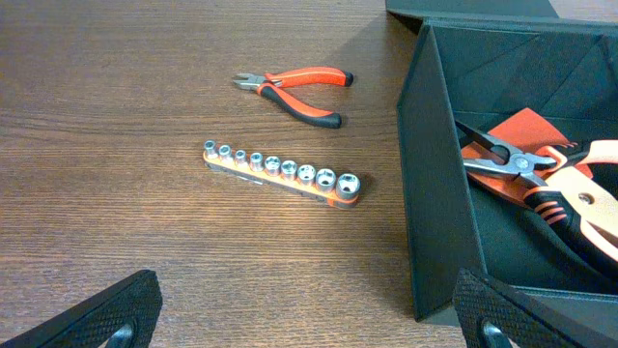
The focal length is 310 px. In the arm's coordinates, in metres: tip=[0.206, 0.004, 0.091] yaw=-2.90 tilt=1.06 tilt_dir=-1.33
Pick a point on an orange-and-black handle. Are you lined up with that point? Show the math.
Orange-and-black handle: pixel (595, 249)
Where the gripper would land if lowered straight down: (306, 334)
Error right in the picture ≈ 0.181 m
Error up in the picture ≈ 0.047 m
Picture right, in the arm's axes = (cos(yaw), sin(yaw)) = (cos(-2.90), sin(-2.90)) = (-0.971, -0.239)
Picture up, in the arm's axes = (-sin(yaw), cos(yaw)) = (0.239, -0.971)
Move = error right * picture right + error up * picture up = 0.181 * (-0.971, -0.239) + 0.047 * (0.239, -0.971) = (-0.165, -0.089) m
Target = tip + move = (0.206, 0.004) + (-0.165, -0.089) = (0.041, -0.085) m
Length of the move = sqrt((-0.165)^2 + (-0.089)^2) = 0.187 m
Lined up (within 0.02 m)? 0.187 >= 0.02, so no
